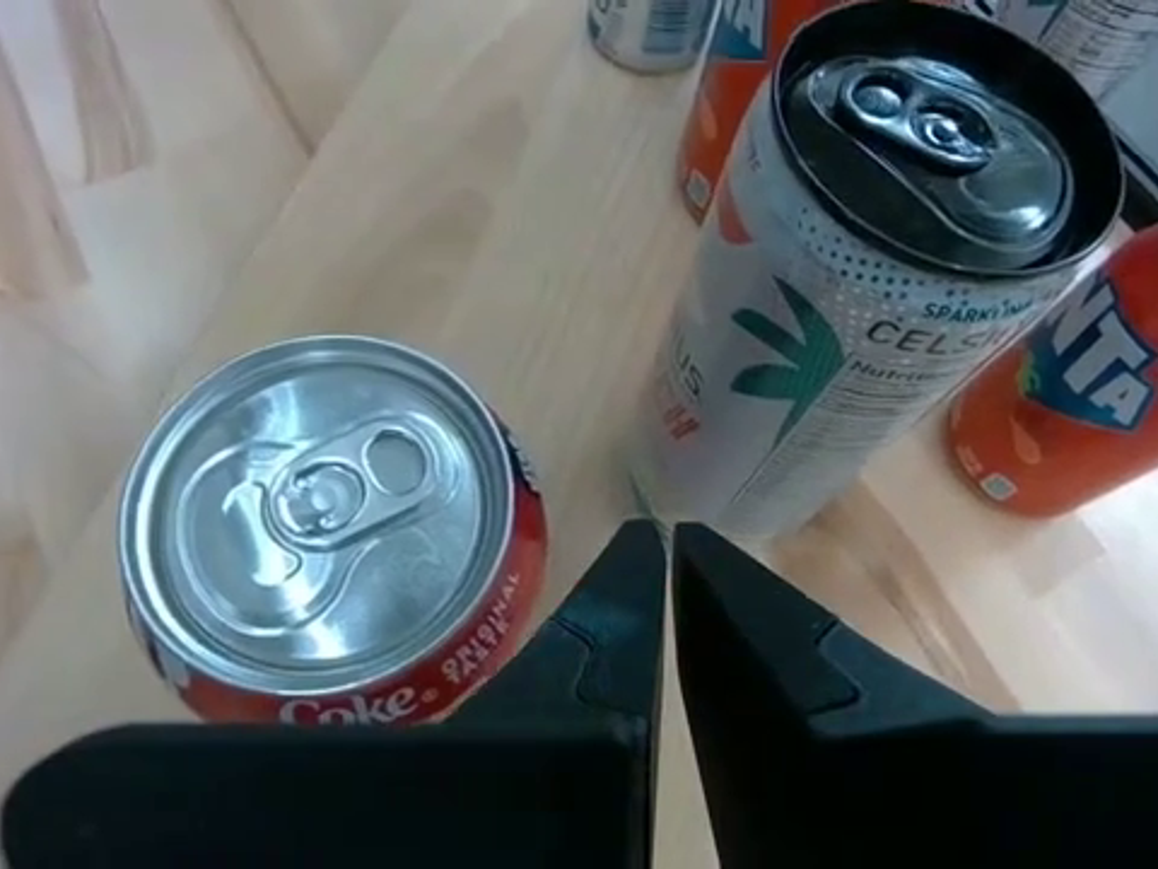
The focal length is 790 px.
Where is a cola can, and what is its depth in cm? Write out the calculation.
Location: (336, 529)
Edges: (119, 529), (544, 529)
Size in pixels = 544 - 119 = 425 px
Real size ≈ 6.0 cm
Depth = focal length * real size / size in pixels = 790 * 6.0 / 425 = 11.2 cm
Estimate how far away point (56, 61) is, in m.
0.35
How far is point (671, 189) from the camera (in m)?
0.31
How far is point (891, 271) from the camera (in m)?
0.11
